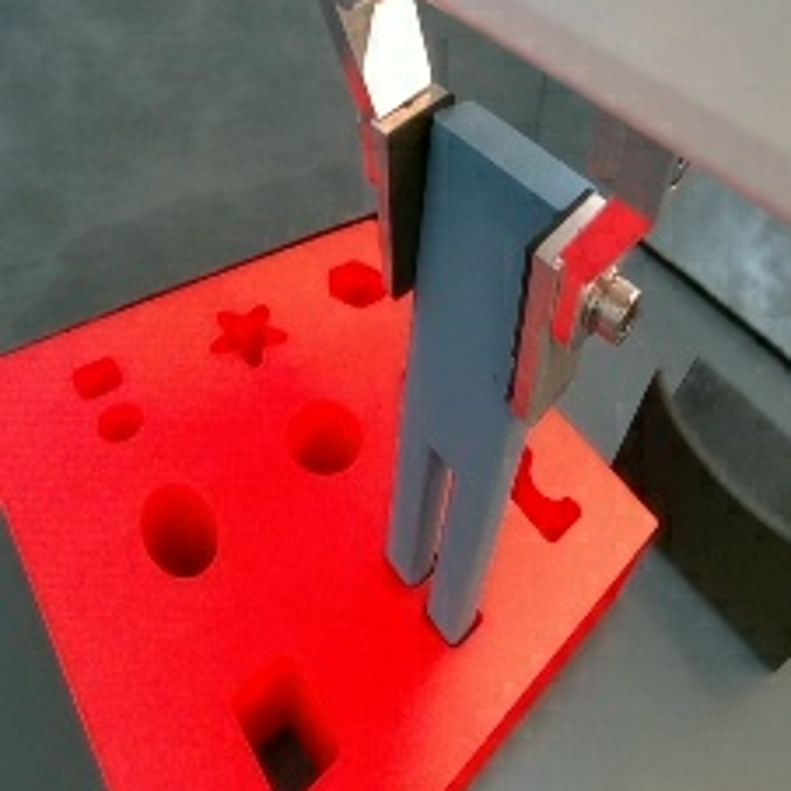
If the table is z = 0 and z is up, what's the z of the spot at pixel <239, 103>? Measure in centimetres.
It's 6.7cm up.
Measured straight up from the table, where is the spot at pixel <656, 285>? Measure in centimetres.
Its height is 0.0cm.
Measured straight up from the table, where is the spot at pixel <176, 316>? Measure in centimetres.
It's 5.0cm up.
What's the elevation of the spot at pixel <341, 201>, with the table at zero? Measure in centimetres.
Its height is 1.7cm.
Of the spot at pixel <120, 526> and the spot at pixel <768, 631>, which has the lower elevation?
The spot at pixel <768, 631> is lower.
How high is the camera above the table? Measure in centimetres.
The camera is at 23.4cm.
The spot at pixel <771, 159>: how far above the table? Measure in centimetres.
It's 21.3cm up.
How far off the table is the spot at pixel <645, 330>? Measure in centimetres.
It's 0.0cm up.
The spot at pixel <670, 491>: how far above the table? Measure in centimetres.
It's 3.1cm up.
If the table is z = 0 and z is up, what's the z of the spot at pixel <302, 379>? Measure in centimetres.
Its height is 4.9cm.
